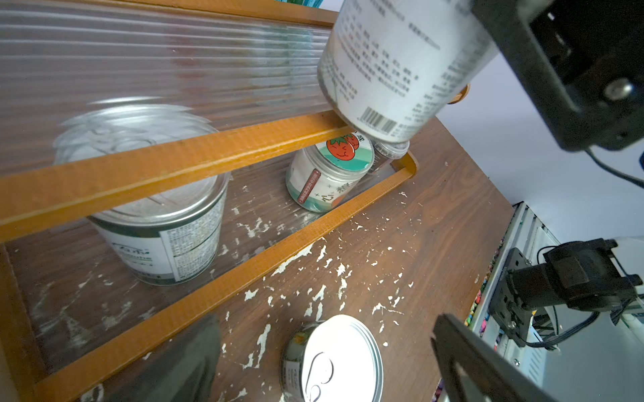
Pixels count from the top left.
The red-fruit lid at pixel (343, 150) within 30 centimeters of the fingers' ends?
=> Yep.
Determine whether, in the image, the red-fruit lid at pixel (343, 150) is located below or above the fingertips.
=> Above.
